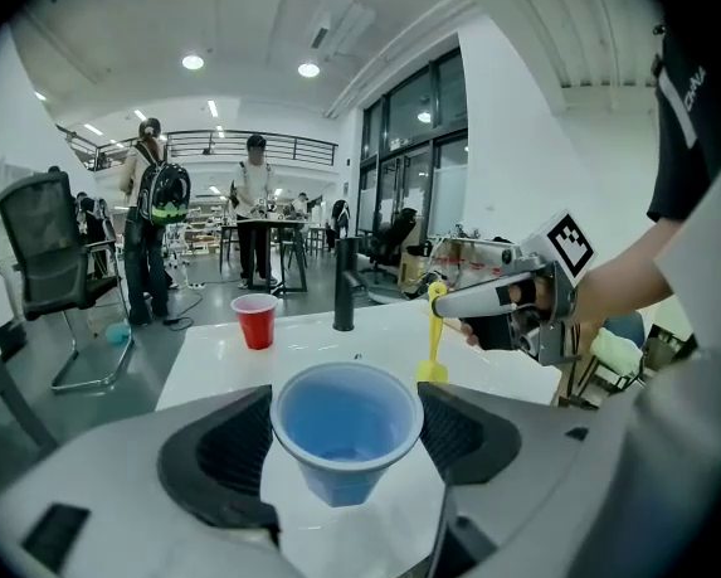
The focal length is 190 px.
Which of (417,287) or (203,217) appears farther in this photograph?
(203,217)

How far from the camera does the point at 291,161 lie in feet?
16.376

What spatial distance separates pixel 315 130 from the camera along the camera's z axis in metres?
5.090

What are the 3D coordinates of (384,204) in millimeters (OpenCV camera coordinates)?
(604, -2080, 4495)

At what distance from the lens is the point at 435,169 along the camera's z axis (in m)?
3.113

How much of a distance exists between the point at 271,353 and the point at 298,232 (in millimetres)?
1749

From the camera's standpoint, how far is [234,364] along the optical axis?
9.61 inches

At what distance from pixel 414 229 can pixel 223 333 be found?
3.829 meters

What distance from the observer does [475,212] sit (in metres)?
2.286

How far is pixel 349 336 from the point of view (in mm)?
371

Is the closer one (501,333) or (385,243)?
(501,333)

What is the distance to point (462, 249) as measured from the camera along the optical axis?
2.344 m

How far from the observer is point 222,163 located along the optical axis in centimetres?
390.5

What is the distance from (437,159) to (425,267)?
2415 mm

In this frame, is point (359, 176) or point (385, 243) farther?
point (359, 176)

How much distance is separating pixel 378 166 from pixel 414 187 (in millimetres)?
1398

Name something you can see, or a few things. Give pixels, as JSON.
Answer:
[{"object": "blue cup", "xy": [346, 425]}]

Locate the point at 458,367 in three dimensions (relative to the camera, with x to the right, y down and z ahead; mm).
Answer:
(182, 142, 317)
